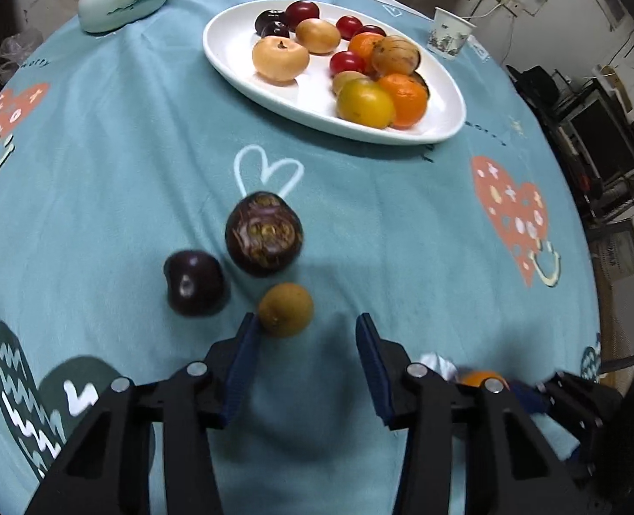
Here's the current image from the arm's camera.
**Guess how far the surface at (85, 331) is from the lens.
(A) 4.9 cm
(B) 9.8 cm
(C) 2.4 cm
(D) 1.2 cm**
(B) 9.8 cm

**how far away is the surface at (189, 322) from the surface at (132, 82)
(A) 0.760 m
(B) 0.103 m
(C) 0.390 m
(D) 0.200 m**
(D) 0.200 m

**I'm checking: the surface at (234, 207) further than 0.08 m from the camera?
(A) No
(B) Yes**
(B) Yes

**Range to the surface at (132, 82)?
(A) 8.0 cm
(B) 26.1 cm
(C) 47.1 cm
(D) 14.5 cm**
(D) 14.5 cm

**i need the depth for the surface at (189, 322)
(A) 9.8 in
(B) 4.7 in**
(B) 4.7 in

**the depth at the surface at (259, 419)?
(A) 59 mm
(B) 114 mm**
(B) 114 mm

